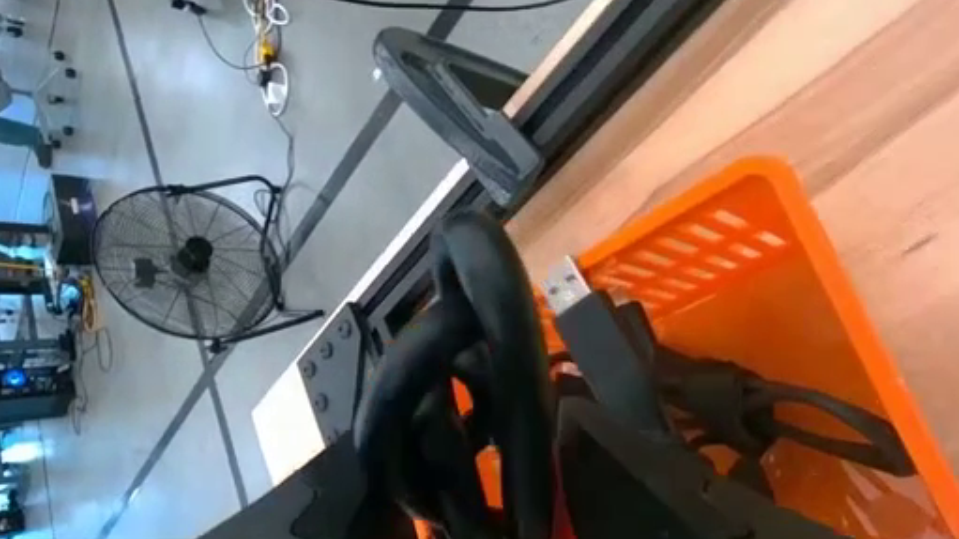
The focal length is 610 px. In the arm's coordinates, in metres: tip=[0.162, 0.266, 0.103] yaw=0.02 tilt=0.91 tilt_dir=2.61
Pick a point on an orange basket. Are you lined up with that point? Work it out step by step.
Orange basket: at (804, 299)
Spot straight below the gripper: (712, 407)
Error right in the image ≈ 0.020 m
Error up in the image ≈ 0.031 m
Image right, in the arm's axes = (cos(yaw), sin(yaw)) = (cos(0.02), sin(0.02)) = (1.000, 0.020)
Image up, in the arm's axes = (-sin(yaw), cos(yaw)) = (-0.020, 1.000)
Move = error right * image right + error up * image up = 0.020 * (1.000, 0.020) + 0.031 * (-0.020, 1.000) = (0.019, 0.031) m
Target = tip + move = (0.162, 0.266) + (0.019, 0.031) = (0.181, 0.297) m
Distance to move = sqrt(0.019^2 + 0.031^2) = 0.036 m
Lined up (within 0.02 m)? 0.036 >= 0.02, so no
